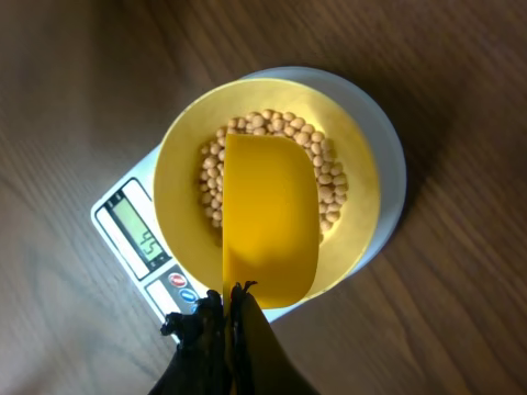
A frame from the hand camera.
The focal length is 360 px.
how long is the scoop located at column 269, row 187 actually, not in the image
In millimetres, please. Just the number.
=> 60
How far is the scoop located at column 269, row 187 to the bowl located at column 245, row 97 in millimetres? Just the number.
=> 90
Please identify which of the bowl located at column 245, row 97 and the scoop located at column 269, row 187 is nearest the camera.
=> scoop
